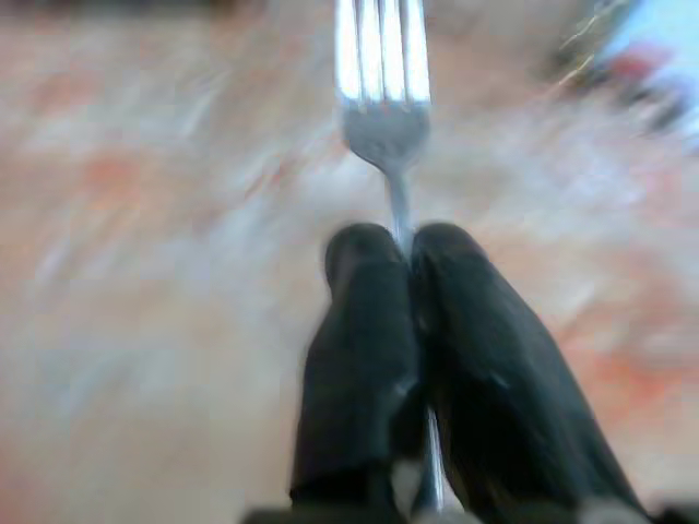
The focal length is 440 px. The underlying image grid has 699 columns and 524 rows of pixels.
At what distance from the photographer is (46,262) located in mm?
201

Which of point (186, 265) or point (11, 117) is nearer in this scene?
point (186, 265)

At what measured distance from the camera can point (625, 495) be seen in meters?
0.072

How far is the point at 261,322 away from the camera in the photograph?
19.6 centimetres

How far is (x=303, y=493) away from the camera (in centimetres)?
7.2

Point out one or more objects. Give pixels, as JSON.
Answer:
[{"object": "tines", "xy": [378, 66]}, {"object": "thin handle", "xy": [403, 213]}]

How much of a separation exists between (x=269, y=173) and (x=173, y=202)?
0.236 ft

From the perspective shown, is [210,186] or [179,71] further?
[179,71]

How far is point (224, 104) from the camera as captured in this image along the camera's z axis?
1.247ft

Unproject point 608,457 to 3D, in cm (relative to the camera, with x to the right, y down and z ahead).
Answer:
(4.4, 3.4, 7.4)

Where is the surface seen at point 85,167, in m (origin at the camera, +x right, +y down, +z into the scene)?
(-0.163, -0.057, 0.267)

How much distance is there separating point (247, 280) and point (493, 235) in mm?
172

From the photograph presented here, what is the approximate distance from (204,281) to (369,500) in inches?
6.41

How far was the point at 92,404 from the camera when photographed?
0.153 metres

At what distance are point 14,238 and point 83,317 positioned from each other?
67 mm

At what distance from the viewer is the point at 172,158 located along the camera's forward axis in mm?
294

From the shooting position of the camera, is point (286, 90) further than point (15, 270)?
Yes

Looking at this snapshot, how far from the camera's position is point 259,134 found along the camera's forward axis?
0.346 m
